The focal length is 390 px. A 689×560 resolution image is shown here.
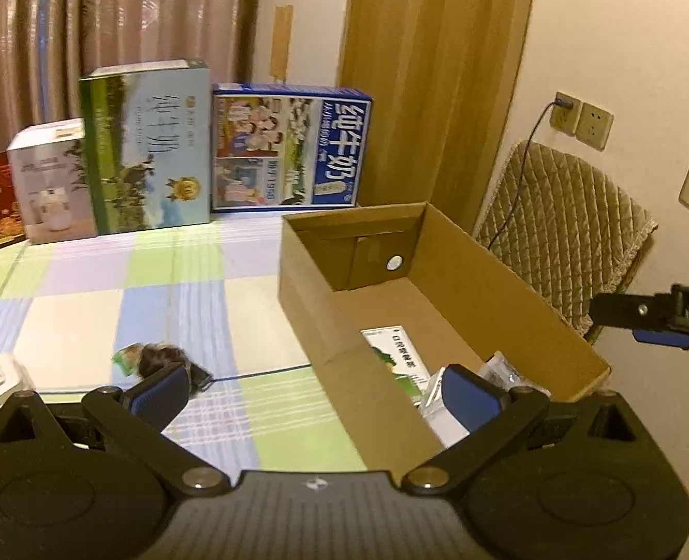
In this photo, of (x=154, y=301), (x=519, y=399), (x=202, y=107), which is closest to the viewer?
(x=519, y=399)

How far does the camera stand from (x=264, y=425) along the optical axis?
1.206ft

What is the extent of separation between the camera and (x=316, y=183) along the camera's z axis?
714 millimetres

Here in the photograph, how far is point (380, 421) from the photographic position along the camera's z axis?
0.30 m

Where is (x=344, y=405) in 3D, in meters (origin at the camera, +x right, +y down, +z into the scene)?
(0.001, 0.124, 0.369)

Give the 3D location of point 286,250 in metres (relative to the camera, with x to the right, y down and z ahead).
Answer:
(-0.068, -0.035, 0.449)

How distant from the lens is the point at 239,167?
2.116 feet

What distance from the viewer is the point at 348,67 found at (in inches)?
27.13

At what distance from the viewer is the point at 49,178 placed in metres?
0.47

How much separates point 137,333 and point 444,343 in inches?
15.56

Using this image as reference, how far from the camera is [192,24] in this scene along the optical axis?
114.5 cm

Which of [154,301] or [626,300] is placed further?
[154,301]

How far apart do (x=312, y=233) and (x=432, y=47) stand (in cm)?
57.2

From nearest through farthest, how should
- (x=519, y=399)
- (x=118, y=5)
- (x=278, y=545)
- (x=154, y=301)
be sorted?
(x=278, y=545), (x=519, y=399), (x=154, y=301), (x=118, y=5)

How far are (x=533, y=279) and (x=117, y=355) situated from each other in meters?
0.86

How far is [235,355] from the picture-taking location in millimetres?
435

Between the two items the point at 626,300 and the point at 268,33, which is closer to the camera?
the point at 626,300

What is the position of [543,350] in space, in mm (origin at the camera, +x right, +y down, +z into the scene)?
(223, 79, 387)

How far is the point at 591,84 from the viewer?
66.9cm

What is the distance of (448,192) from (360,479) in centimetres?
102.2

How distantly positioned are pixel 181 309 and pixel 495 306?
1.305 feet

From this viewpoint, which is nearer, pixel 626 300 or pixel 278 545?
pixel 278 545

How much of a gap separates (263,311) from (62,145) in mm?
407
